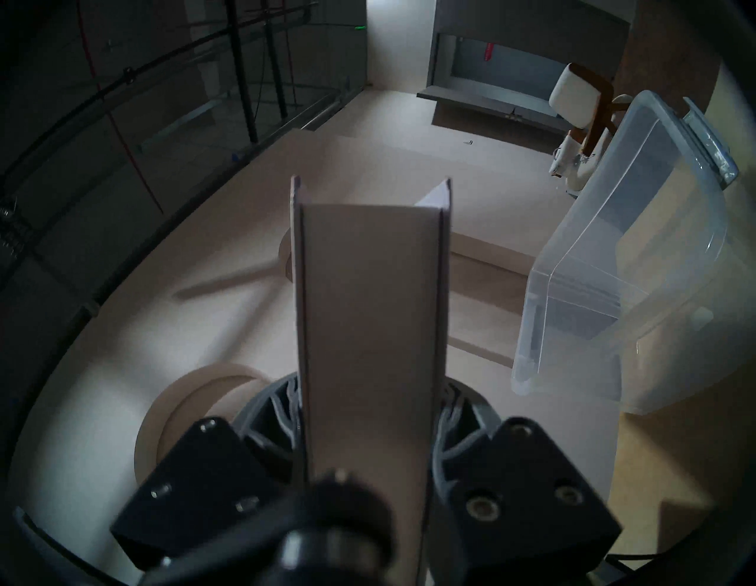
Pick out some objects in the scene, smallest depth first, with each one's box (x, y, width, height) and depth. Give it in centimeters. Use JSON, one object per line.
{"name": "round beige plate", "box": [134, 363, 136, 122], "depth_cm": 146.4}
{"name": "white and brown chair", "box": [549, 63, 83, 127], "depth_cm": 176.9}
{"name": "round beige plate", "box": [278, 228, 15, 54], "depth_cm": 188.5}

